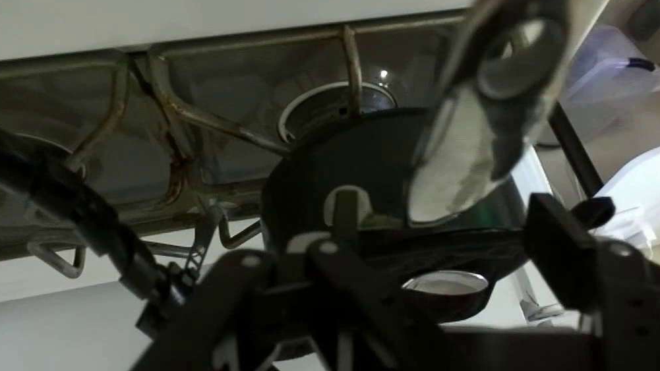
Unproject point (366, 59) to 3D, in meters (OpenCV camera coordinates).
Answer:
(0.023, -0.077, 0.292)

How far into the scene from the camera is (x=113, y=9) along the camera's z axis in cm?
22.8

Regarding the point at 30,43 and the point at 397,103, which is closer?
the point at 30,43

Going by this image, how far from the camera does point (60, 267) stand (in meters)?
0.38

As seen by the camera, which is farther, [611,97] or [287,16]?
[611,97]

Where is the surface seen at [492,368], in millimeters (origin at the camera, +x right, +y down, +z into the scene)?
(27, 30, 81)

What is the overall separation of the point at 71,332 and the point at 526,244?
0.46 m

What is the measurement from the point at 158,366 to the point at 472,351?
0.05 metres

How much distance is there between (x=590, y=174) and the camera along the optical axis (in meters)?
1.34

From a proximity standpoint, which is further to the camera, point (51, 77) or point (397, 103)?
point (397, 103)

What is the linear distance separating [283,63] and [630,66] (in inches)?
63.72

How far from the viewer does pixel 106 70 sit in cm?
25.7

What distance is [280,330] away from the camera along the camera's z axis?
0.12m

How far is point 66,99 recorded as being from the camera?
0.27m

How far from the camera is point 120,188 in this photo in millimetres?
365

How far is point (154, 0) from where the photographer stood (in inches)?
8.94

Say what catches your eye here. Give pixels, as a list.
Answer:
- metal handle (469, 134)

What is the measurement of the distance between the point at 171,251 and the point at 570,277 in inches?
12.91
